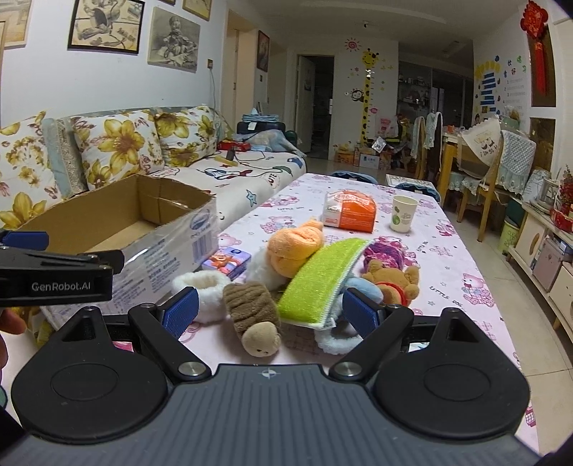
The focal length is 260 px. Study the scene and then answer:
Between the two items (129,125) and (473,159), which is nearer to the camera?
(129,125)

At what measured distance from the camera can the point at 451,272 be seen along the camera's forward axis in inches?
16.74

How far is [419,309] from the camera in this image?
1.098 feet

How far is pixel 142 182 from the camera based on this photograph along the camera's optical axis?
0.472 m

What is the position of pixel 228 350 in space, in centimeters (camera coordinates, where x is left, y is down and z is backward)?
(4.5, 13.0, -26.0)

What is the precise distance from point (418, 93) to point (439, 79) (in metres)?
0.520

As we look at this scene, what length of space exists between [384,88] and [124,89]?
3.451 m

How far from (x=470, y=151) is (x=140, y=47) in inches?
89.66

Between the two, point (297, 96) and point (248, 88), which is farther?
point (297, 96)

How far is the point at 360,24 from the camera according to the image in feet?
8.250

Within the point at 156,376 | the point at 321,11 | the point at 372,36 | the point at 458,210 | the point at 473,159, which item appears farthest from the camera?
the point at 372,36

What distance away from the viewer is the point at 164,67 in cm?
140.6

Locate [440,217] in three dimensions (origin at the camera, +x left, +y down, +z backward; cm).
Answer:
(-53.5, -3.1, -71.7)

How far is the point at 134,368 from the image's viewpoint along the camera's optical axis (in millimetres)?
51

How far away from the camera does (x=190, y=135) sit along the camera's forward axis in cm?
144.3

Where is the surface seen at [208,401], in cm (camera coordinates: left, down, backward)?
(1.3, 3.6, -4.5)

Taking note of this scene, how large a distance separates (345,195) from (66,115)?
1.284 m

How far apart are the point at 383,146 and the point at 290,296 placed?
369.7 centimetres

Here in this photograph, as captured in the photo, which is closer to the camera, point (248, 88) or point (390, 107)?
point (248, 88)

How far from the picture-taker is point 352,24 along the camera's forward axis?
8.382 ft

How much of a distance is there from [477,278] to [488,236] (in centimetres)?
173.7

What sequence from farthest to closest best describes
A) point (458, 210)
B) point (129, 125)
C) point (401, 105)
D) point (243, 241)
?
point (401, 105), point (458, 210), point (129, 125), point (243, 241)

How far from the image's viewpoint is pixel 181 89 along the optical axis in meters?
1.614
